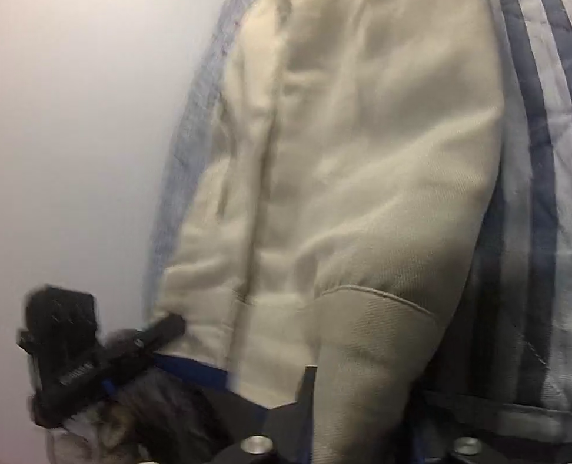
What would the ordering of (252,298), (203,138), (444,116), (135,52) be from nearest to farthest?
(444,116) → (252,298) → (203,138) → (135,52)

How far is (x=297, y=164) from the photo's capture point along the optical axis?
0.707 feet

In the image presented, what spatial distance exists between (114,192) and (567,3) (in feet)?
2.130

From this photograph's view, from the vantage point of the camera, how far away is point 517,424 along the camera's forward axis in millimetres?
84

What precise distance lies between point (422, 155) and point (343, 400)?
85 mm

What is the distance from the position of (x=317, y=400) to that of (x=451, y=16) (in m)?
0.163

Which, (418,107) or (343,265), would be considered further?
(418,107)

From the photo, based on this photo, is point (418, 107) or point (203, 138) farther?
point (203, 138)

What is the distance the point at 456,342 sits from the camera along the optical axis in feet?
0.365

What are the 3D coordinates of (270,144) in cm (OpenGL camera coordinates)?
(-1.1, 5.8, -24.1)

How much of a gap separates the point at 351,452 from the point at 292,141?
18.2 cm

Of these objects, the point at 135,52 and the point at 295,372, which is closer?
the point at 295,372

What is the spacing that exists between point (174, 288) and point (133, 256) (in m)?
0.370

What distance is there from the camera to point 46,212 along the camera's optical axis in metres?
0.538

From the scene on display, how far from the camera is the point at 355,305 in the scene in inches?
3.79

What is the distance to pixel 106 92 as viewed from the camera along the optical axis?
1.936ft

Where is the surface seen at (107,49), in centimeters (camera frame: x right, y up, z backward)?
(-35.7, 35.9, -58.7)

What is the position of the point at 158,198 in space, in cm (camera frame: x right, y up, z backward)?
(-22.9, 6.3, -62.6)

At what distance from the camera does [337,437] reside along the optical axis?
8.6 cm

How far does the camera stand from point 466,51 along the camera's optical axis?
121mm

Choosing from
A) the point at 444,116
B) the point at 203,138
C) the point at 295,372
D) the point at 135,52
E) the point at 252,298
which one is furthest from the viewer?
the point at 135,52

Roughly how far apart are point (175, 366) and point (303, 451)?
7.73 inches

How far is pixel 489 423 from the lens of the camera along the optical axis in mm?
92
